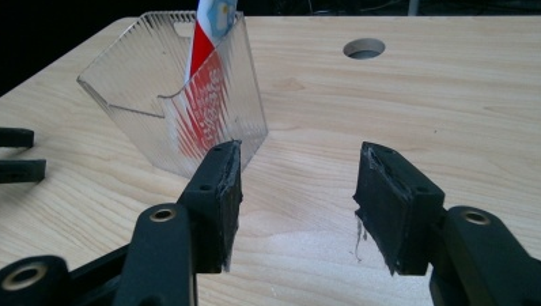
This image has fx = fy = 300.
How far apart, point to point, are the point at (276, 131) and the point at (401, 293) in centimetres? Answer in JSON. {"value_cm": 17}
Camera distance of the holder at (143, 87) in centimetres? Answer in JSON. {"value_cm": 28}
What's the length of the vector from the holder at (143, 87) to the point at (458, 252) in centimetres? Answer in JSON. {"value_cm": 28}
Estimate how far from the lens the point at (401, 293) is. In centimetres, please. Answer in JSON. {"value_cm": 17}
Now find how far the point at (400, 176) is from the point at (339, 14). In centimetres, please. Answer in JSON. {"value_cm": 196}
